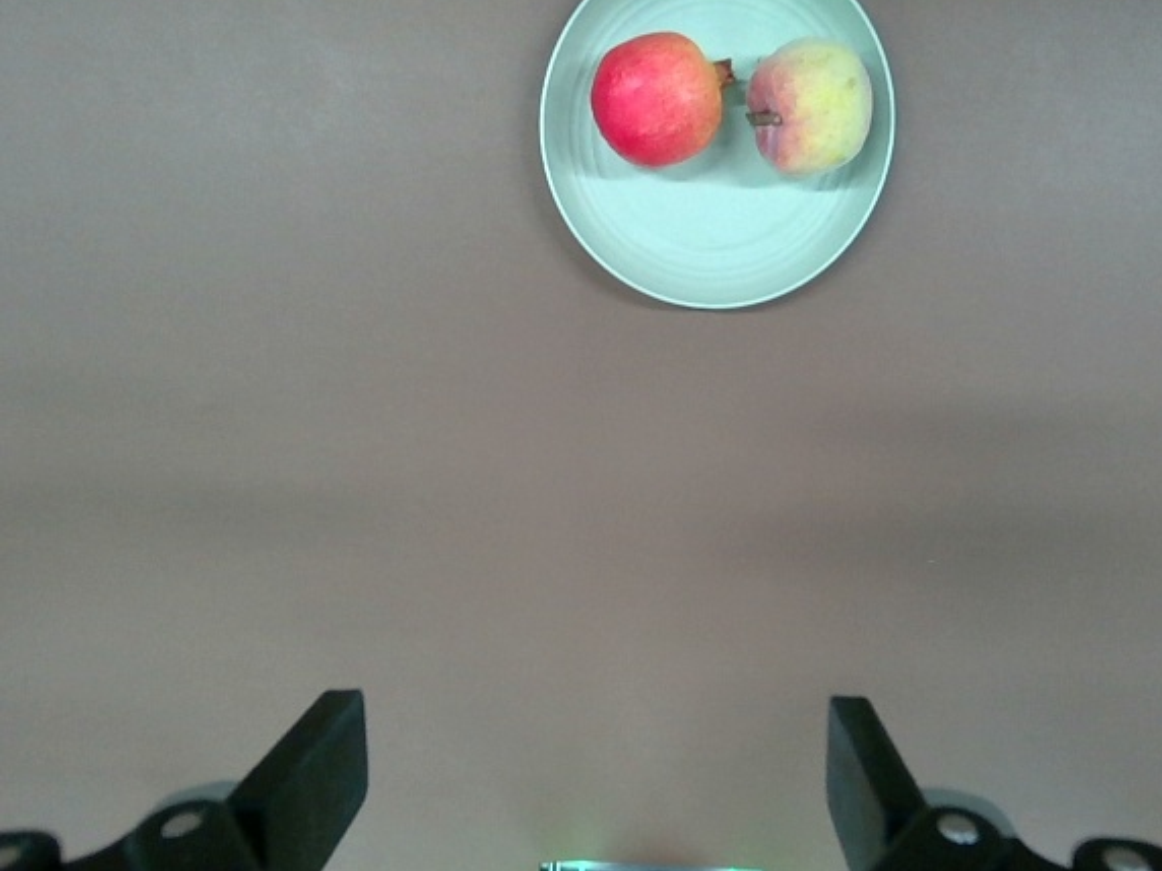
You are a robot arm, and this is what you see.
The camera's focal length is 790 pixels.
Estimate the camera's range to the mint green plate. Round it. Write numbers in words.
fifty-three centimetres
How wide is the red fruit where the fingers would close on it? Round it. Write numbers in words.
eight centimetres
depth from camera for the red fruit
Round it. Write numbers in words.
forty-five centimetres
